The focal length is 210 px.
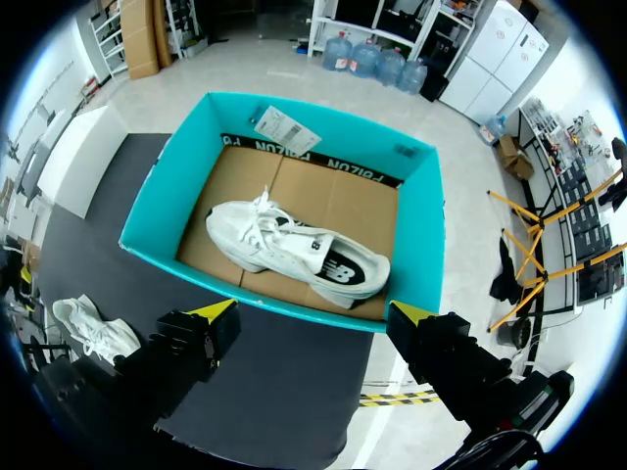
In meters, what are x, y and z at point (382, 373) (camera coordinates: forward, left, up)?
(0.977, -0.402, -0.850)

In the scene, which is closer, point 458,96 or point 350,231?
point 350,231

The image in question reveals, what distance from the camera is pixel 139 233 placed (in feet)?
0.690

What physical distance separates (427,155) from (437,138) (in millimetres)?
1820

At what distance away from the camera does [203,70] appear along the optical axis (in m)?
1.659

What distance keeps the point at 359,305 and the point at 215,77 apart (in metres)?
2.490

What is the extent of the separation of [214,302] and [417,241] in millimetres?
348

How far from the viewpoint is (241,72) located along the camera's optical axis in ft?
5.436

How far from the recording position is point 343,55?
1.576 metres

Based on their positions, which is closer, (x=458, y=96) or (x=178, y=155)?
(x=178, y=155)

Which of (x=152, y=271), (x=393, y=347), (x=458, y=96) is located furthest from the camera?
(x=458, y=96)

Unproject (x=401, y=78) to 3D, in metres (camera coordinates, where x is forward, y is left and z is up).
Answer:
(1.685, -0.946, 1.675)

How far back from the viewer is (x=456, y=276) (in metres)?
1.192

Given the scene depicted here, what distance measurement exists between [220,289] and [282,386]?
0.230 meters

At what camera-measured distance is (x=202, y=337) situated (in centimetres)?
6.3

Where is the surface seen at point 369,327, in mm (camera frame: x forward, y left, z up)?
(189, -55, -98)

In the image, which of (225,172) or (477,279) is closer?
(225,172)

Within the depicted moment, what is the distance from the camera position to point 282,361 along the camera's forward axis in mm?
296

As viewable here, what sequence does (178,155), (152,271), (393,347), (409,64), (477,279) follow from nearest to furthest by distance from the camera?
(178,155) < (152,271) < (393,347) < (477,279) < (409,64)

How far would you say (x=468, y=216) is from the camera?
1365 mm

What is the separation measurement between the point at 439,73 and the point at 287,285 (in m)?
2.657

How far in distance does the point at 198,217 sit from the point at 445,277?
1422 mm

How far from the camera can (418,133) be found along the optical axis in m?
1.589
